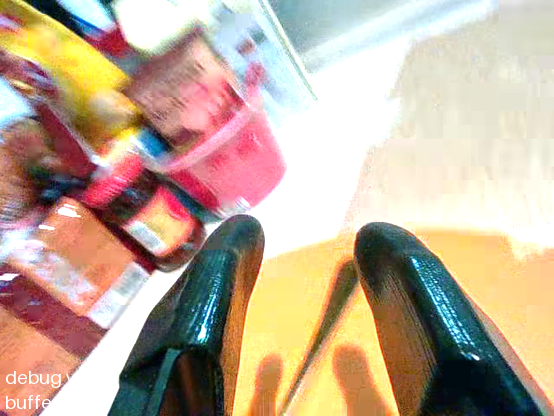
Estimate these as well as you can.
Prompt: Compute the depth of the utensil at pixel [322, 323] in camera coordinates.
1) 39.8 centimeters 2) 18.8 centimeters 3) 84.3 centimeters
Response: 2

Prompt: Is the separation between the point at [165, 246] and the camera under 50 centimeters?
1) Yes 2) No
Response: 1

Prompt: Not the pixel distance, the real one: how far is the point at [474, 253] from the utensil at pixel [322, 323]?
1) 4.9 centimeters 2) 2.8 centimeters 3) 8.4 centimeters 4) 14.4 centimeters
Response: 3

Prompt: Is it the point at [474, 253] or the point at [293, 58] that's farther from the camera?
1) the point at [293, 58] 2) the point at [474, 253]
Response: 1

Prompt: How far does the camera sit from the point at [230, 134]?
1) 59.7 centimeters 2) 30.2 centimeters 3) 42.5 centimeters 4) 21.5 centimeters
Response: 2

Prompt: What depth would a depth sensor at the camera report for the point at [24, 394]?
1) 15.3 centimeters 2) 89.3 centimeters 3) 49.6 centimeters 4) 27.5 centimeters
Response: 4

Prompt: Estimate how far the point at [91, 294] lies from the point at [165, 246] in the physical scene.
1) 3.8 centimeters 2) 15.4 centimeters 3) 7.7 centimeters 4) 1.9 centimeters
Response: 3

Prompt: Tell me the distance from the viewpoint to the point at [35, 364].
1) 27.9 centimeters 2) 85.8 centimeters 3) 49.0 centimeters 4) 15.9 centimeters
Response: 1

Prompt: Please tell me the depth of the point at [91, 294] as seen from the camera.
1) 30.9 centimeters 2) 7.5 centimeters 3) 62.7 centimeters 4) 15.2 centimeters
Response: 1

